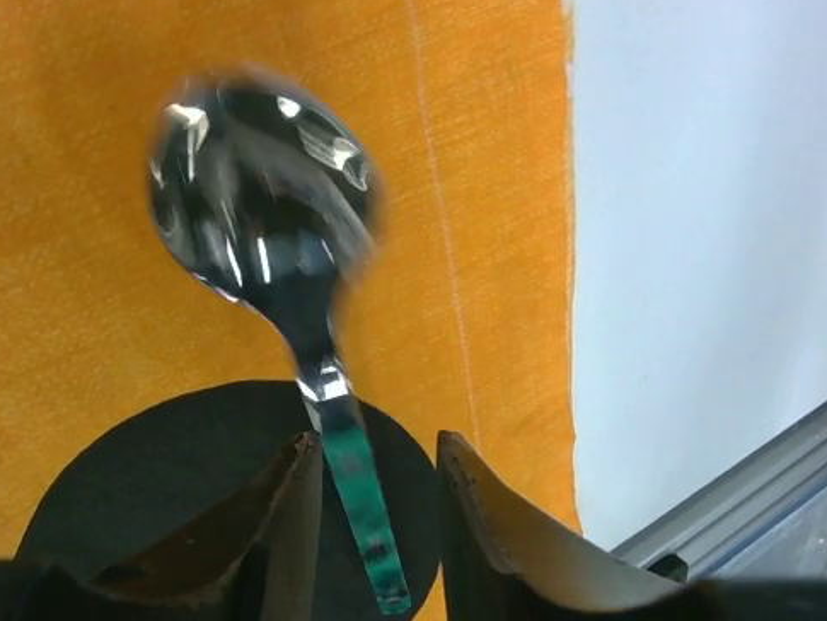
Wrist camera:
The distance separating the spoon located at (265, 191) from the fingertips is 64 millimetres.
